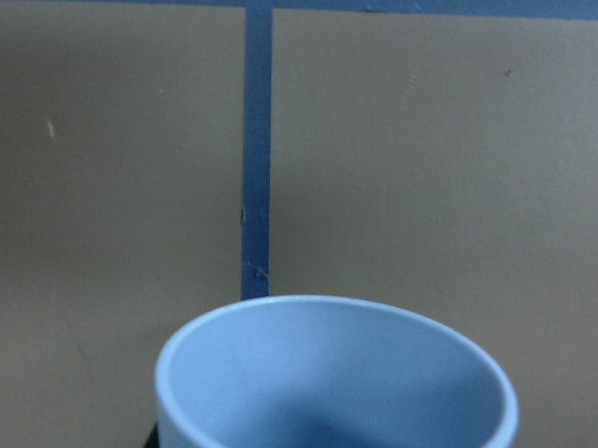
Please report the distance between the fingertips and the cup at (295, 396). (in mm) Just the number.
20
